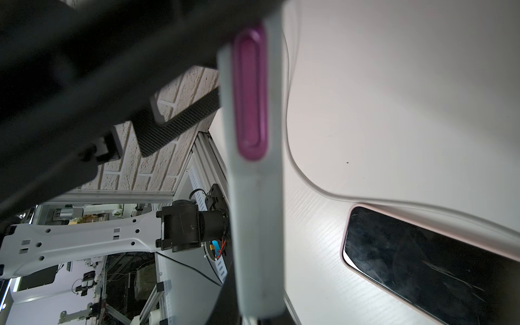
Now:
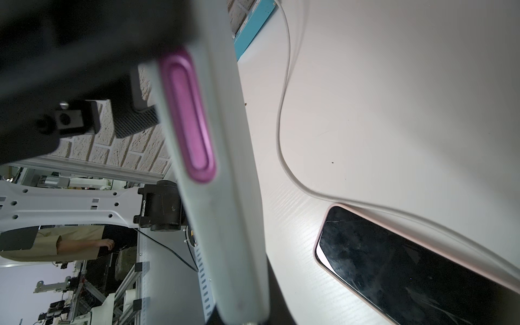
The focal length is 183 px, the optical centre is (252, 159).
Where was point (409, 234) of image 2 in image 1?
[439, 227]
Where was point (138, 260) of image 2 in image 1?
[159, 280]
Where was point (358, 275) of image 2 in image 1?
[391, 274]
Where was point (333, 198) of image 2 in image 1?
[353, 199]
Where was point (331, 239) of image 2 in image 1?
[357, 240]
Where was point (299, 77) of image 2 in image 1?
[301, 81]
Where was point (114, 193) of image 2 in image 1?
[134, 220]
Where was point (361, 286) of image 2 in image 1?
[395, 285]
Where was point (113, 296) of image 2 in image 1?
[138, 318]
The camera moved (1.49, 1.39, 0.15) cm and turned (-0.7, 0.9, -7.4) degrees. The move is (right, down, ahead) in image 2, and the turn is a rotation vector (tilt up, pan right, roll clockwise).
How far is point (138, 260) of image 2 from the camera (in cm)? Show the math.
In image 1: (159, 280)
Lens distortion: small, but non-square pixels can throw off triangulation
Depth ~ 77.9 cm
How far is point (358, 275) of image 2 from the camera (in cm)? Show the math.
In image 1: (391, 274)
Lens distortion: small, but non-square pixels can throw off triangulation
Depth ~ 19.8 cm
